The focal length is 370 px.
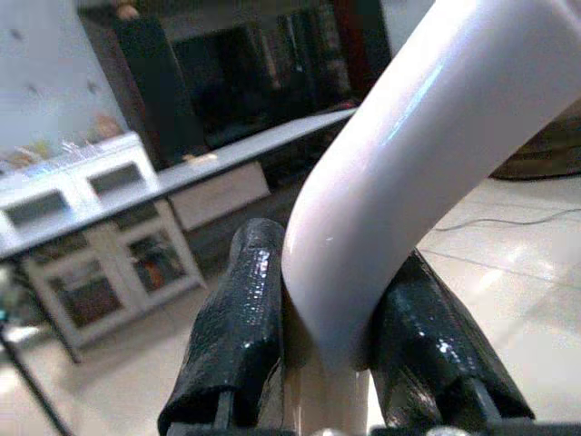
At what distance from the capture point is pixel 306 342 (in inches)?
2.72

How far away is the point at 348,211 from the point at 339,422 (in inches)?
1.92

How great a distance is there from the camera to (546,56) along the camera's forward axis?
83 millimetres

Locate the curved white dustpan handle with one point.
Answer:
(409, 136)

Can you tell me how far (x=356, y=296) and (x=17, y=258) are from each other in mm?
1205

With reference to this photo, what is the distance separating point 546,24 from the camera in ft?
0.26

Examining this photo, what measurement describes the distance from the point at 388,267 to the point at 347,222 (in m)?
0.01

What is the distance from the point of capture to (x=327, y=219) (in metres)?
0.06

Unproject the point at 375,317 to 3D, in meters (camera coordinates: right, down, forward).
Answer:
(0.015, 0.019, 0.067)

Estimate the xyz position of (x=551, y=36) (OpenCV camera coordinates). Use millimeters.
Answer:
(58, -39, 81)

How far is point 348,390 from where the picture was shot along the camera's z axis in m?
0.08

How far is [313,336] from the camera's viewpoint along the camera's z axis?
0.224 feet

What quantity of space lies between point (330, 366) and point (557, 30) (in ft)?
0.28

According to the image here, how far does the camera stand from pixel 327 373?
7.1 cm

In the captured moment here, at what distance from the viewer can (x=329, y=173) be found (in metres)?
0.07
